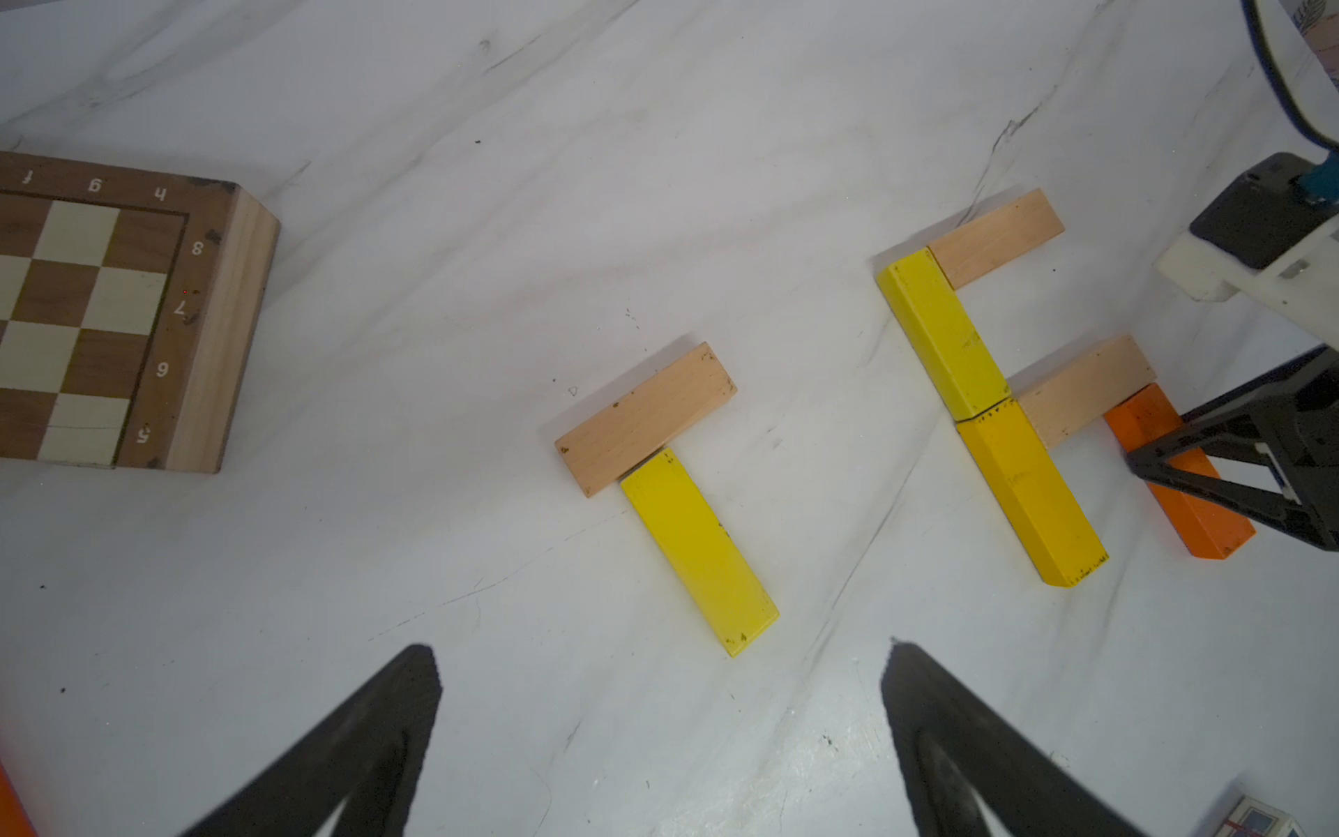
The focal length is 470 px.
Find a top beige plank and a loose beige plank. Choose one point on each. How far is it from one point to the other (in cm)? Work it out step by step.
Top beige plank: pixel (996, 236), depth ≈ 27.3 cm
Loose beige plank: pixel (646, 420), depth ≈ 22.5 cm
Offset in the image plane ≈ 22.5 cm
Depth offset = 27.3 - 22.5 = 4.8 cm
Straight-line distance = sqrt(offset in the image plane^2 + depth offset^2) = sqrt(22.5^2 + 4.8^2) = 23.0 cm
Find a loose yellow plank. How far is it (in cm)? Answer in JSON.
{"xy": [700, 551], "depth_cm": 21.7}
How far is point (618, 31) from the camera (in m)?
0.29
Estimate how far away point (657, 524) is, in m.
0.22
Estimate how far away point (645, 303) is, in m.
0.25
